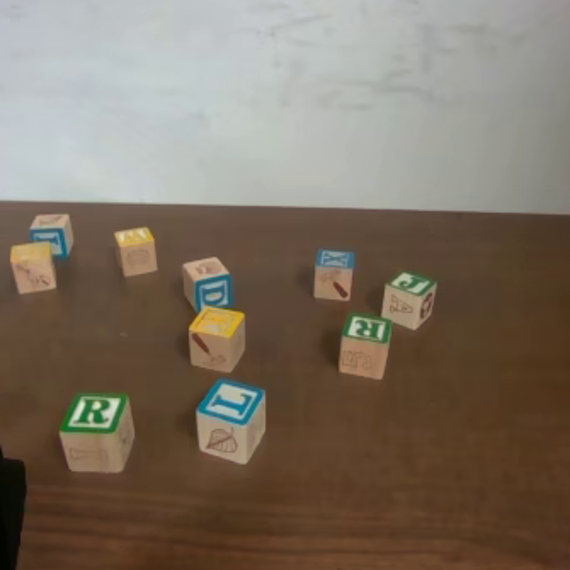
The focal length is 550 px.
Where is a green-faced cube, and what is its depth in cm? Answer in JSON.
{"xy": [99, 427], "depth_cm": 29.3}
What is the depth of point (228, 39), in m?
0.556
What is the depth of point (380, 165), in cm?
62.1
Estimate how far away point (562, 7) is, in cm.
53.9
